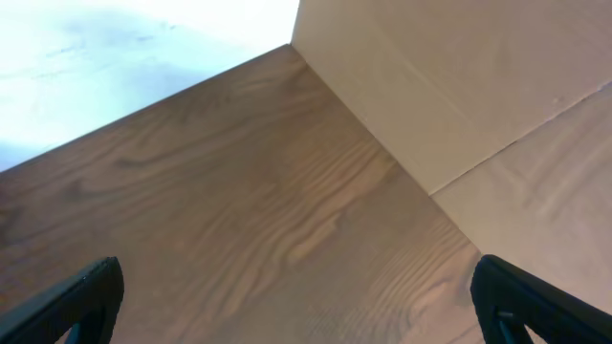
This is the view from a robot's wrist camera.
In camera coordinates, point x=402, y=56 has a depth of 432 mm.
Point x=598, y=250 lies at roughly 360 mm from the camera.
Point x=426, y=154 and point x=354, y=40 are 214 mm apart.
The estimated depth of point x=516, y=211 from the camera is 417 mm.
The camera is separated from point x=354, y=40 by 488 mm.
